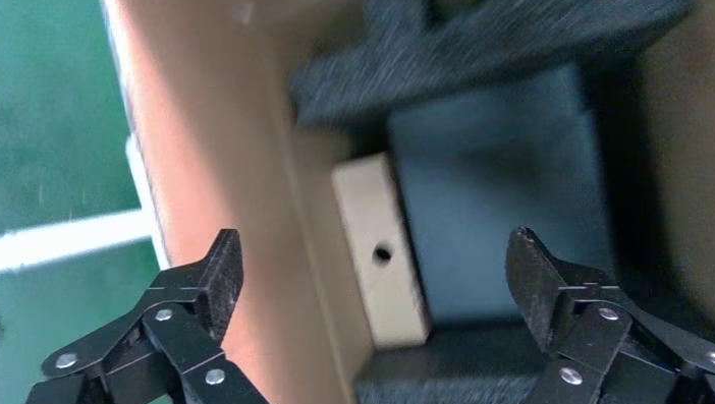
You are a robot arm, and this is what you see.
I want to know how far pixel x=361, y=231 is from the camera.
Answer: About 393 millimetres.
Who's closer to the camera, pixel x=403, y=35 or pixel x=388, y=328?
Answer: Pixel x=403, y=35.
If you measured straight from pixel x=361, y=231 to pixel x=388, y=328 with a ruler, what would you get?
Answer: About 93 millimetres.
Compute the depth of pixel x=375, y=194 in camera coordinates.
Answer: About 385 millimetres.
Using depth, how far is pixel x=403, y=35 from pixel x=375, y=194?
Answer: About 142 millimetres.
